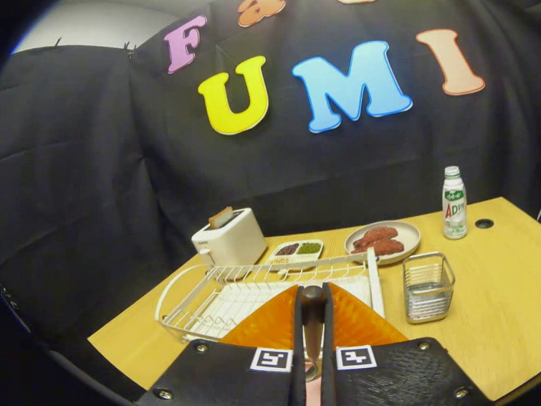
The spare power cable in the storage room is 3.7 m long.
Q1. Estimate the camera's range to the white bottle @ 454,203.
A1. Around 39.8 centimeters.

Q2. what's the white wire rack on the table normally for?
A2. It's normally used to hold dishes while they drain and dry.

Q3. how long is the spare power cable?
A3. 3.7 m

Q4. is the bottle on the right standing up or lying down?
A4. standing upright

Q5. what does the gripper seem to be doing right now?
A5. It seems to be handling a utensil held between its fingers, over a table set with food and kitchen items.

